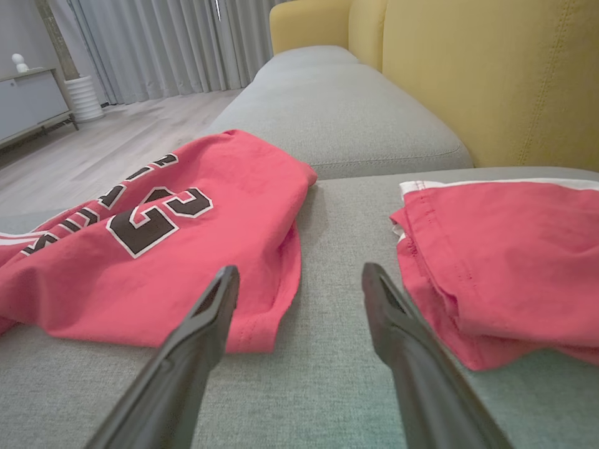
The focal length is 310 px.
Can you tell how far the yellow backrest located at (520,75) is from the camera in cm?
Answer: 44.8
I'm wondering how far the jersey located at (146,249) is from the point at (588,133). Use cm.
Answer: 57.5
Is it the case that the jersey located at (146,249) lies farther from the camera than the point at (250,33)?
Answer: Nope.
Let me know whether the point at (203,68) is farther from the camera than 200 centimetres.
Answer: Yep.
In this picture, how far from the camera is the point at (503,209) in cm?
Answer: 19.4
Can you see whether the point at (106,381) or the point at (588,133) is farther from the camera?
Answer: point at (588,133)
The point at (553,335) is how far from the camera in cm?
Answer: 12.5
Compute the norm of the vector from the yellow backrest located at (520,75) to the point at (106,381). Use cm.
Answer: 59.3
